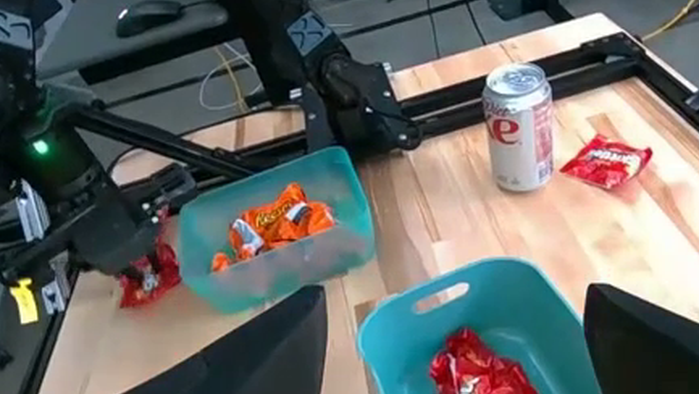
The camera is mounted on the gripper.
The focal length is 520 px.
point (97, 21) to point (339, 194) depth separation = 0.52 m
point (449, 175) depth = 0.59 m
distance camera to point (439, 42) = 2.62 m
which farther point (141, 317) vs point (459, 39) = point (459, 39)
